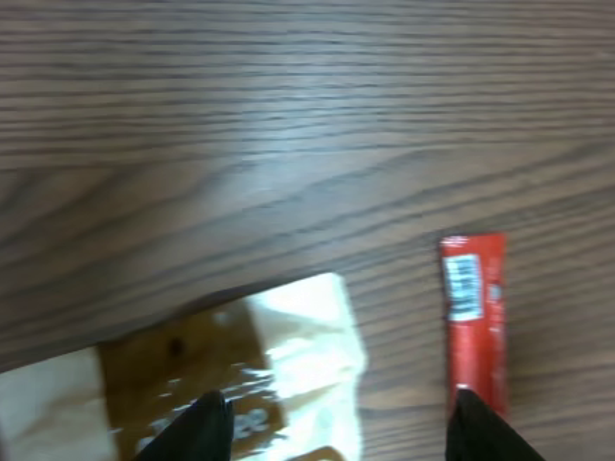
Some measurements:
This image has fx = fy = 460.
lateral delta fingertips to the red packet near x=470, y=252 Roughly 6.9 centimeters right.
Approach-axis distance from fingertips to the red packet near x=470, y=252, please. Something like 13.5 centimeters.
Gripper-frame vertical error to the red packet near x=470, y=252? You'd move 2.7 centimeters down.
